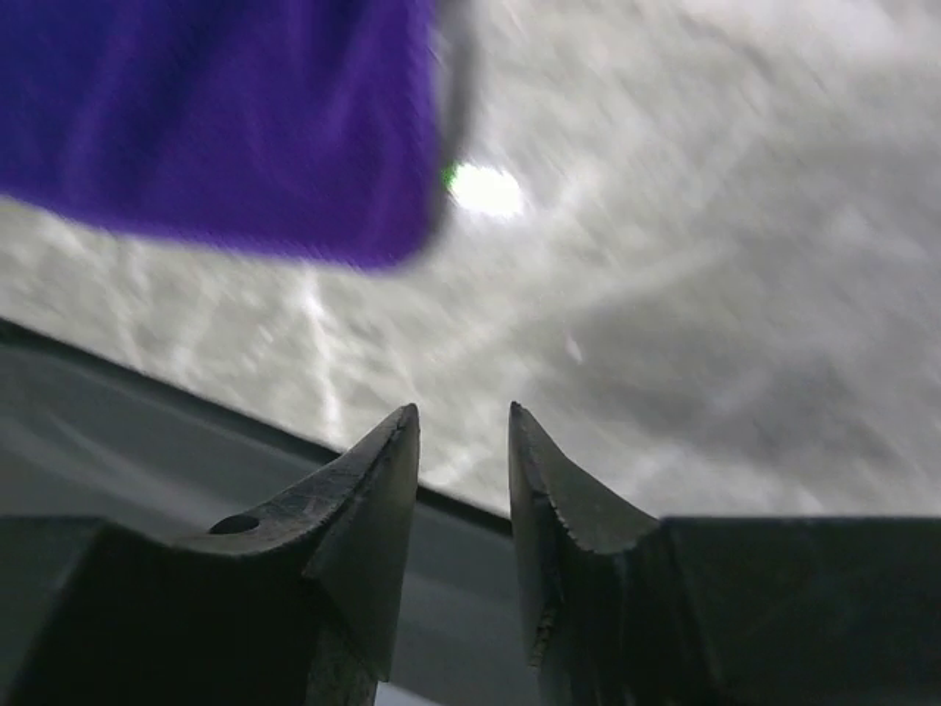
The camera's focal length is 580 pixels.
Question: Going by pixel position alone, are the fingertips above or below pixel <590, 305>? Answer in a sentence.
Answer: The fingertips appear below pixel <590, 305> in the picture.

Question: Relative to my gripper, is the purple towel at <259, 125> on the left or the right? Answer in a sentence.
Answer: I'm going with left.

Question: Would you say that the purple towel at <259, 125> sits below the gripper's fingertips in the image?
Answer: No.

